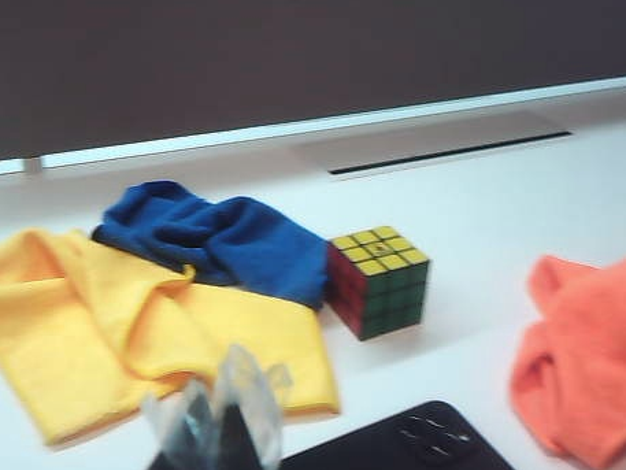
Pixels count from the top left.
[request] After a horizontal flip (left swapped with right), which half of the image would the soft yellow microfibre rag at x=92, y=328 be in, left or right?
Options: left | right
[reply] right
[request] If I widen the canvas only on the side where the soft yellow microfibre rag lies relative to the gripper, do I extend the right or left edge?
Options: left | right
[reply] left
